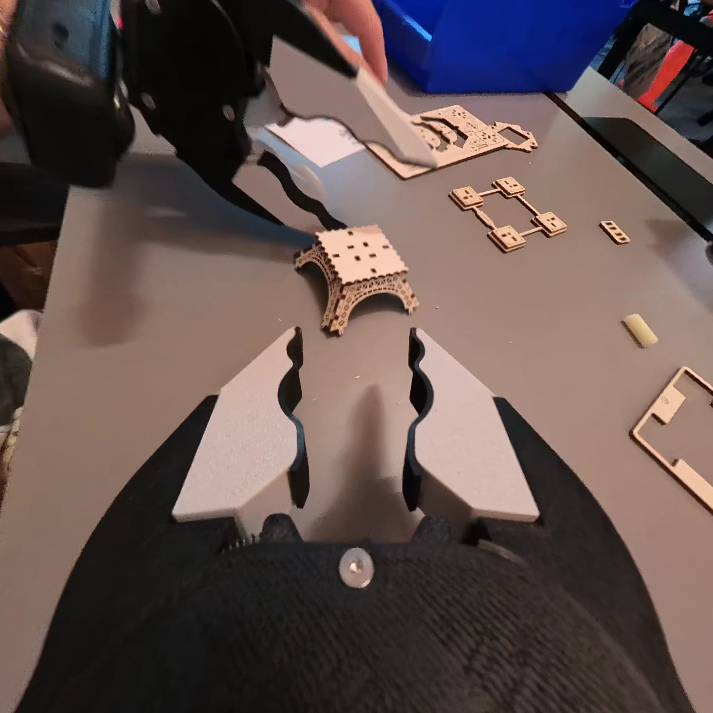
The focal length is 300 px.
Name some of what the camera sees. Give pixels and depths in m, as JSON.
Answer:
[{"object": "emptied frame sheet", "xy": [675, 437], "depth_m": 0.198}, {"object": "grey table", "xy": [171, 300], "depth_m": 0.195}, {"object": "cut-out wooden sheet", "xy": [452, 140], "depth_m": 0.338}, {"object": "small slotted strip", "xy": [614, 232], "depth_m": 0.298}, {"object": "cream block", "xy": [640, 330], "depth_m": 0.232}, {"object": "blue bin", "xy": [483, 38], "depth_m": 0.359}]

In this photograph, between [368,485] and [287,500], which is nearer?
[287,500]

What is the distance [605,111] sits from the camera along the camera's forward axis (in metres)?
0.455

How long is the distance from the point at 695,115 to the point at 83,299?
12.941 ft

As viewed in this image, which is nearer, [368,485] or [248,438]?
[248,438]

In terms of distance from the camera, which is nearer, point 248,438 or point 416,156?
point 248,438

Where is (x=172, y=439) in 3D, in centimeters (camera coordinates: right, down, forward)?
(-4.7, 2.1, 7.7)

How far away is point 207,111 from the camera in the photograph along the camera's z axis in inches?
6.34

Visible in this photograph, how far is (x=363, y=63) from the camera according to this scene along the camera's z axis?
0.164 metres

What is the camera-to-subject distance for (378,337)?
0.204 meters

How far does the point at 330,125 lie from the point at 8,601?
16.23 inches

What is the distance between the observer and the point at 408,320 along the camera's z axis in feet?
0.705

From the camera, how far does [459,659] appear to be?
4.1 centimetres

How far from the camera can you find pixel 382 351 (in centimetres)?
19.9

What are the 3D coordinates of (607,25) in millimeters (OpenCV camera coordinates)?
(327, -429, 395)

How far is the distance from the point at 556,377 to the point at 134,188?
1.134 ft

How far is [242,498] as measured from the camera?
0.208ft

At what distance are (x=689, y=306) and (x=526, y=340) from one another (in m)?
0.177
